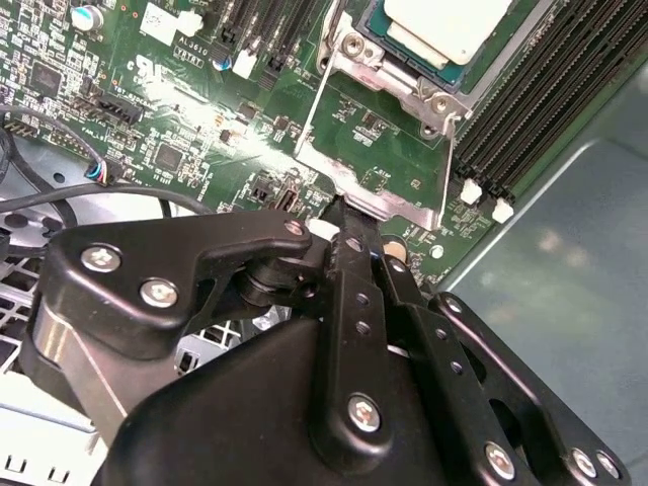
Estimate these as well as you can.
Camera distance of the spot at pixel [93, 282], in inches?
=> 2.5 in
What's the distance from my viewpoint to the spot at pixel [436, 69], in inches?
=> 6.6 in
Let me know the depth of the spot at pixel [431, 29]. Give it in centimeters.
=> 15.7 cm
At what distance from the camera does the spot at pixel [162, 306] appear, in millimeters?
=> 67 mm
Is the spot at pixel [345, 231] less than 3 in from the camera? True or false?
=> false
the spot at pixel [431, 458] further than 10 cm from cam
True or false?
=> false
